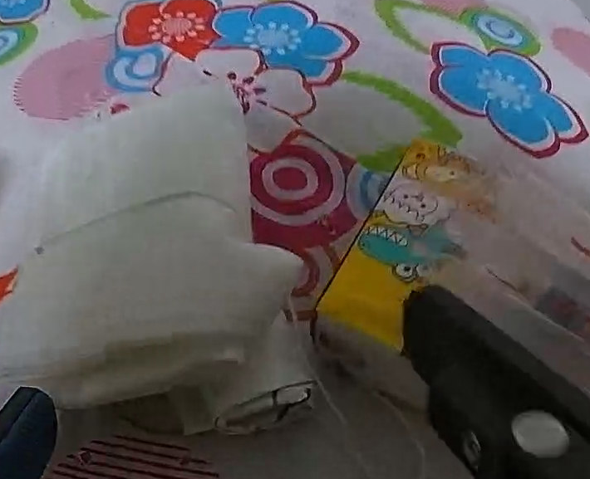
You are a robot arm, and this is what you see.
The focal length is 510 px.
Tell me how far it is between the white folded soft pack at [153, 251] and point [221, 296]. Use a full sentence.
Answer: The distance of the white folded soft pack at [153, 251] from point [221, 296] is about 0.8 inches.
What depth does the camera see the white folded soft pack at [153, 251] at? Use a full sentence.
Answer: Measured from the camera, the white folded soft pack at [153, 251] is 4.3 inches away.
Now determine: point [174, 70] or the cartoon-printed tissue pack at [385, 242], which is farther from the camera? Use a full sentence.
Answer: Of point [174, 70] and the cartoon-printed tissue pack at [385, 242], the more remote from the camera is point [174, 70].
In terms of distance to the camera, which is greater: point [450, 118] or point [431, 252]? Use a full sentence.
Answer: Of point [450, 118] and point [431, 252], the more remote from the camera is point [450, 118].
